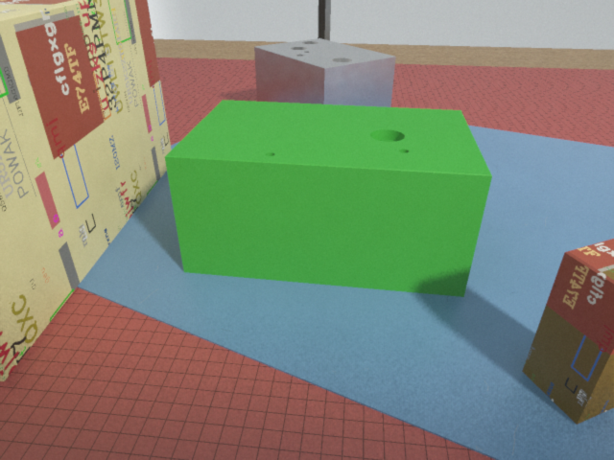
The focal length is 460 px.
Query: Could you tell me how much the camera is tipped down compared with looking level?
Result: 32 deg
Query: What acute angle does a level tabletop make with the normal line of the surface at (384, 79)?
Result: 0 deg
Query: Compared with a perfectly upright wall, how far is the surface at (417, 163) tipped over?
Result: 90 deg
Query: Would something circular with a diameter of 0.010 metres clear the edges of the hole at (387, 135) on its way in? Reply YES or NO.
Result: YES
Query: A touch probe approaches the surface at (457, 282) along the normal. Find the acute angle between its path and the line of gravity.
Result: 90 deg
